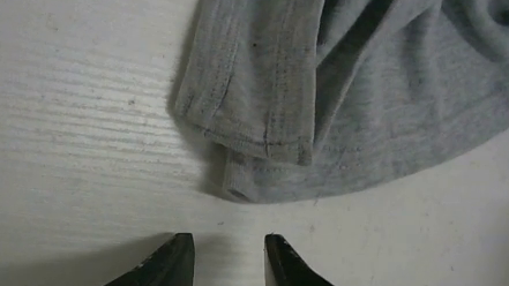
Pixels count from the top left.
How far does the hand need to go straight ahead to be even with the fabric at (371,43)? Give it in metres. No need to be exact. Leave out the unit.
0.07

Identify whether the fabric is left or right of the gripper in the image.
right

